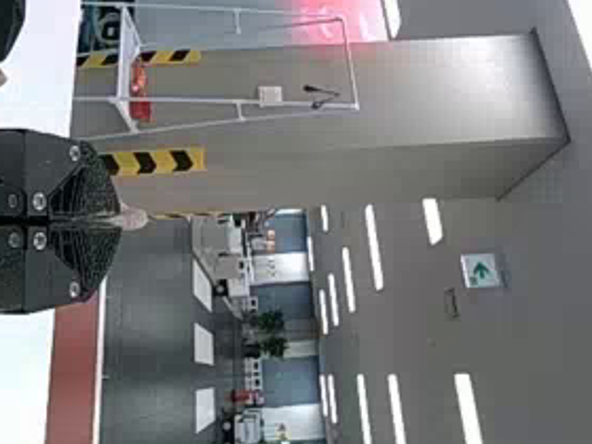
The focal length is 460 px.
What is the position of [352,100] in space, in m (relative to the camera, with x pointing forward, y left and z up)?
(2.447, -0.294, 0.646)

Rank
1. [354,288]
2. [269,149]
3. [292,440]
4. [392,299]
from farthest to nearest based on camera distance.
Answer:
[292,440]
[354,288]
[392,299]
[269,149]

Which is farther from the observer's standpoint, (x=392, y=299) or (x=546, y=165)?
(x=392, y=299)

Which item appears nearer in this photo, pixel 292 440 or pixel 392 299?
pixel 392 299

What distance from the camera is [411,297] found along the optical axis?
526.2 centimetres

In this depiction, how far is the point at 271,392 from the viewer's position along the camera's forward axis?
11.391 meters

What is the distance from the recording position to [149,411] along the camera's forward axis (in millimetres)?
3938

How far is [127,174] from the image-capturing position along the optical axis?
2323 millimetres

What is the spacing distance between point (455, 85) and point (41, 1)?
2.278 metres

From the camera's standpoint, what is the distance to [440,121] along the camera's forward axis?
7.937 feet

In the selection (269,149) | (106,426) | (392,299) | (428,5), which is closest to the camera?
(269,149)

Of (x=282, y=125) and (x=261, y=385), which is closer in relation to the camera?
(x=282, y=125)

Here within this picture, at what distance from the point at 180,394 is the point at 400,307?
2819 millimetres

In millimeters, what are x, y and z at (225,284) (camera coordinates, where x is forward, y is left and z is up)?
(9203, 1437, -1255)

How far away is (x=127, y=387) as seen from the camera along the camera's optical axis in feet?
11.219

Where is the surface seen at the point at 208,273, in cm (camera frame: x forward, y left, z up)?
(829.3, 160.4, -94.1)

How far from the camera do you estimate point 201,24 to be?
2.579 meters

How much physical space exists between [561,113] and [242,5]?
1853 mm

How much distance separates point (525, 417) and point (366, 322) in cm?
460.4

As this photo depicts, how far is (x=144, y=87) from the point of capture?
7.283 feet

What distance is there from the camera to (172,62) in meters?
2.488

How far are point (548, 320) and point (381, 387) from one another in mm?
4606

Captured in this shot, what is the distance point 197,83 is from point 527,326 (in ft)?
8.164
